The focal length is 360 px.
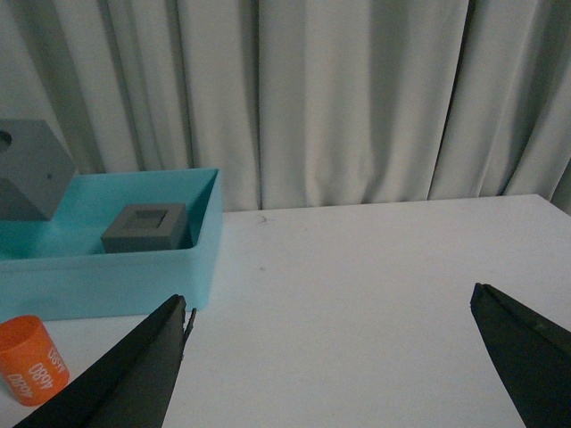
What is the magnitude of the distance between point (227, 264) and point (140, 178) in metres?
0.213

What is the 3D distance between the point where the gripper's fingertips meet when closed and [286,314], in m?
0.368

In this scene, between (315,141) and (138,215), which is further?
(315,141)

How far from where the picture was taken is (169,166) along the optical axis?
0.613m

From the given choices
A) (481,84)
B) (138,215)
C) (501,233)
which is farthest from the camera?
(501,233)

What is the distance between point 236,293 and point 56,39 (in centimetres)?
45.2

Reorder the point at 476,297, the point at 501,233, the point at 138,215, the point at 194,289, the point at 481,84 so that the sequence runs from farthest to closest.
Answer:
the point at 501,233
the point at 481,84
the point at 138,215
the point at 194,289
the point at 476,297

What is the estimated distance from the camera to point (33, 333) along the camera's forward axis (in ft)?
1.076

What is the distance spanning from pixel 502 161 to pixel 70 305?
0.752m

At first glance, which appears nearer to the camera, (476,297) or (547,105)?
(476,297)

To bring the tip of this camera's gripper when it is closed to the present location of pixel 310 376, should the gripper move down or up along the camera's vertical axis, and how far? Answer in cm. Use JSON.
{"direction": "down", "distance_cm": 14.7}

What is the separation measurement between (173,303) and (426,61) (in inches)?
22.30

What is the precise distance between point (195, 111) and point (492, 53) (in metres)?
0.461

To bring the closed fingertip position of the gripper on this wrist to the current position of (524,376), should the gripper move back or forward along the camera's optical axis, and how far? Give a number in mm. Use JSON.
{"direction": "back", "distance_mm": 19}

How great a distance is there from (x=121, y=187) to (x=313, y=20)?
40.5cm

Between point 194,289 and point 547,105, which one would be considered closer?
point 194,289

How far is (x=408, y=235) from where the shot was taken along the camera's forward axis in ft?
1.962

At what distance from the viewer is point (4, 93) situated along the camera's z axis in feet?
1.734

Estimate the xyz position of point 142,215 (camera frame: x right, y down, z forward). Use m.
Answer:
(-0.207, -0.004, 0.510)

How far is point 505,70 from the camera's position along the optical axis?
54.6cm

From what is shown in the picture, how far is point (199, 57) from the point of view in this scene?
0.518 meters

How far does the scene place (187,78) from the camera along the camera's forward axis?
0.535 m

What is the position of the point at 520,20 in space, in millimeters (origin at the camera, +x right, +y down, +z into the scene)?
(339, -286, 509)

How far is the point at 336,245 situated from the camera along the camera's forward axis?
1.905ft

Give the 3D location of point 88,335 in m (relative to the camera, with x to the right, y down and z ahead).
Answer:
(-0.241, 0.144, 0.430)

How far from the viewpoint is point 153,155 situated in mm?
602

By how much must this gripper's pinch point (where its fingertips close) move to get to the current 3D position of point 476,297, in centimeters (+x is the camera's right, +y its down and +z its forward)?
(4.7, 0.0, 0.1)
